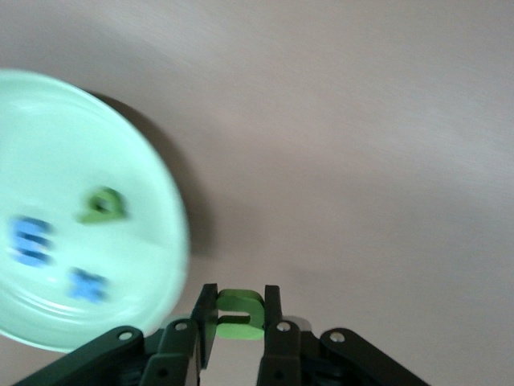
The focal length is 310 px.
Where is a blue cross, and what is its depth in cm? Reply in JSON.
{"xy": [90, 285], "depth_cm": 23.8}
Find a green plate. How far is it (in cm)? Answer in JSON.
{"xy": [90, 267], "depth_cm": 23.9}
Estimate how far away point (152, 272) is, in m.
0.232
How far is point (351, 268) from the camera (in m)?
0.226
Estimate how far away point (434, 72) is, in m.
0.186
